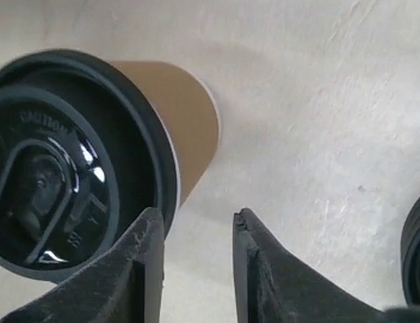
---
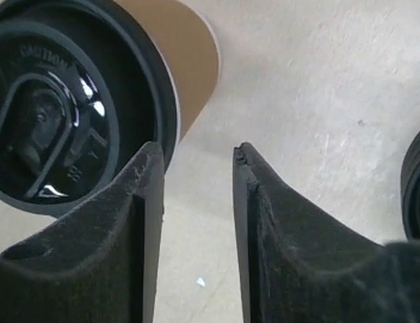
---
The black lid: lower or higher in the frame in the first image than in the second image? lower
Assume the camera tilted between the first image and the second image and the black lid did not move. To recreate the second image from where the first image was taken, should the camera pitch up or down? down
